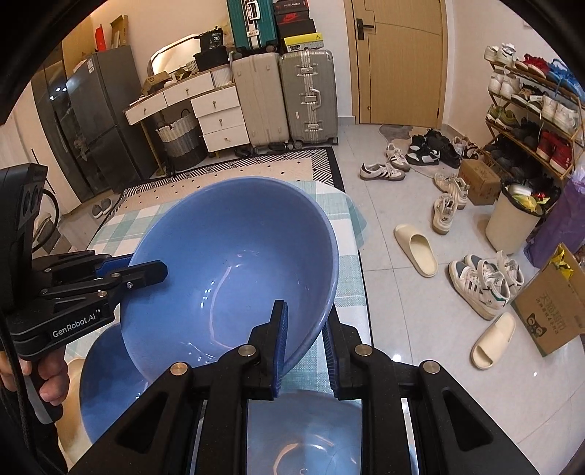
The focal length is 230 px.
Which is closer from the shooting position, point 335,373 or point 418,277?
point 335,373

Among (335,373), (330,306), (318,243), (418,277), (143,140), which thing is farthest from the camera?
(143,140)

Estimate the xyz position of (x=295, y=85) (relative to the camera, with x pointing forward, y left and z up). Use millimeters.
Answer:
(1265, 52, 1185)

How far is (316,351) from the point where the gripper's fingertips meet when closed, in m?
0.14

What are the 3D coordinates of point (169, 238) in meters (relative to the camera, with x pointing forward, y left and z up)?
(0.193, 0.131, 0.015)

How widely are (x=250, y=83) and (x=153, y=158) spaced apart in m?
1.31

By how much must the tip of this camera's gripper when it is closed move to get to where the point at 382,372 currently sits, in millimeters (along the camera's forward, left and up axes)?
(-61, -27, -6)

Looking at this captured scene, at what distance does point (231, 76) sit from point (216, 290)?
1730mm

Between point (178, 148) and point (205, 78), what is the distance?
703 mm

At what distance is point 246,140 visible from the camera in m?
1.64

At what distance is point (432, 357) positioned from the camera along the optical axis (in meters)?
0.63

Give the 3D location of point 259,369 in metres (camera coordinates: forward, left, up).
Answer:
(0.075, 0.016, -0.044)

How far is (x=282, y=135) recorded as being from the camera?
1.60 meters

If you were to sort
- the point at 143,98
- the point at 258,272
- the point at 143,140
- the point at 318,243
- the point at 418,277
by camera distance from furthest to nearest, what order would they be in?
the point at 143,140 > the point at 143,98 > the point at 418,277 > the point at 258,272 > the point at 318,243

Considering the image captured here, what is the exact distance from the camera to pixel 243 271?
0.701 feet

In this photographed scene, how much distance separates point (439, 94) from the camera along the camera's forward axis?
157.7 centimetres

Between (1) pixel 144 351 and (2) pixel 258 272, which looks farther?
(2) pixel 258 272

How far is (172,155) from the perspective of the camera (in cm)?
165.9

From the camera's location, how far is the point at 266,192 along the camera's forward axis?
0.19 meters

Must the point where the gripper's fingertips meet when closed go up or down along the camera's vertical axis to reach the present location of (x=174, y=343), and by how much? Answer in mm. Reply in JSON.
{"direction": "down", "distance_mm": 40}

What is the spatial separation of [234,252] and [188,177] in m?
1.81

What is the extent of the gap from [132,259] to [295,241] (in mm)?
153

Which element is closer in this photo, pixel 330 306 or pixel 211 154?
pixel 330 306

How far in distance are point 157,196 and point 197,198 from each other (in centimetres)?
180.3

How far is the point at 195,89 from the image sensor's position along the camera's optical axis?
3.971 ft

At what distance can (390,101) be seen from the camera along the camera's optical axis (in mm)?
1749

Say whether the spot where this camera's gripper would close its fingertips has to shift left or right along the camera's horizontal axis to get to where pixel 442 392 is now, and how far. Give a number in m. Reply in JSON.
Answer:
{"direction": "right", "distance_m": 0.048}
